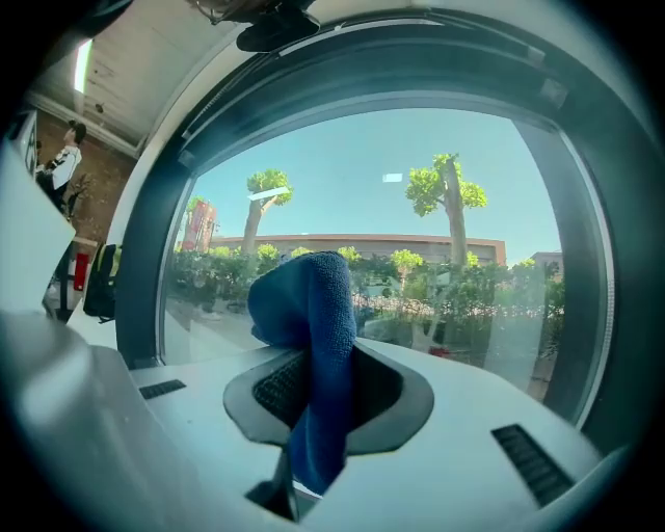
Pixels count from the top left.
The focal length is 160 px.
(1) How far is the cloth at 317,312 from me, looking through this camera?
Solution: 3.8 in.
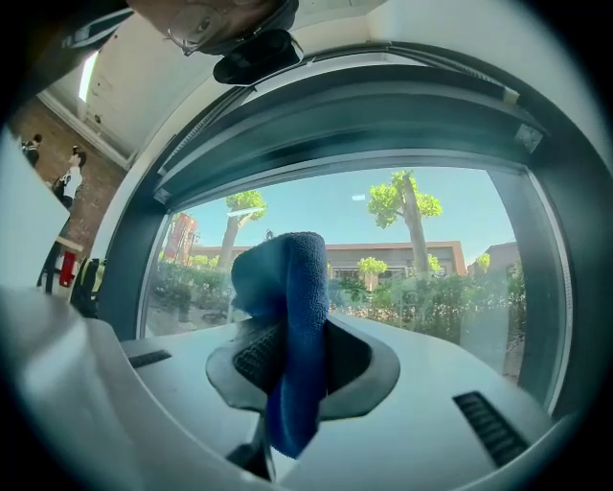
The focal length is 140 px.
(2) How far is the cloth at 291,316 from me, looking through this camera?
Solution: 3.5 in.
